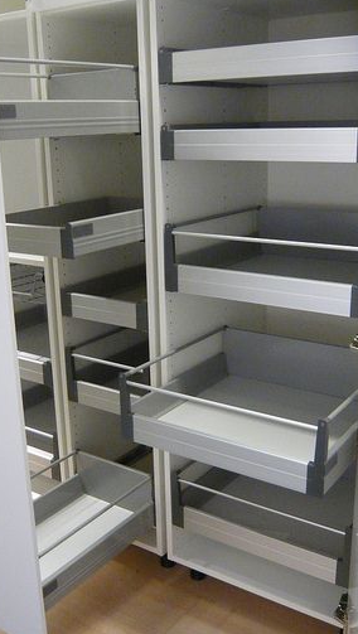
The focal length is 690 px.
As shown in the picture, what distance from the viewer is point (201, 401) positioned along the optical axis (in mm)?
1838

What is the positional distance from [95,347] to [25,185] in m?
0.61

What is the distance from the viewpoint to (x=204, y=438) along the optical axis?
1.79 m

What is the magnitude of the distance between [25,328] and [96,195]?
27.1 inches

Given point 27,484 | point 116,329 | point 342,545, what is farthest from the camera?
point 116,329

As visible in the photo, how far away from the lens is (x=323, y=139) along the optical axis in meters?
1.59

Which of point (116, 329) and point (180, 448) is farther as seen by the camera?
point (116, 329)

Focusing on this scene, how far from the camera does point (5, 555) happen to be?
180 centimetres

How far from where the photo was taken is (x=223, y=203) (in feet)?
7.22

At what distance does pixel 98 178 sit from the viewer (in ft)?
7.76

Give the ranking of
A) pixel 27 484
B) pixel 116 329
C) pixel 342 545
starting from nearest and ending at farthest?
1. pixel 27 484
2. pixel 342 545
3. pixel 116 329

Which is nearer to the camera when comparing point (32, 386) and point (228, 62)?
point (228, 62)

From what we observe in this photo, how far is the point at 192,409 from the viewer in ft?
6.84

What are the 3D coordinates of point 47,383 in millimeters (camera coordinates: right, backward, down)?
(-452, -2362, 229)

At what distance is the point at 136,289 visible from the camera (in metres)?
2.45

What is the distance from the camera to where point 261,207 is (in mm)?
2294

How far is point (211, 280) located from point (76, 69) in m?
0.88

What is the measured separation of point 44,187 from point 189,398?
0.85m

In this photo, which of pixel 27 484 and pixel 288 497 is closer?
pixel 27 484

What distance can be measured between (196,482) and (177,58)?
4.28 ft

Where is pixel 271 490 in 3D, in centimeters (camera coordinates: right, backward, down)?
(30, -227, 57)

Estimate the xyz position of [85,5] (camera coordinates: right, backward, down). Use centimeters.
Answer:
(-26, -191, -87)

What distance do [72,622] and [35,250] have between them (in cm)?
113
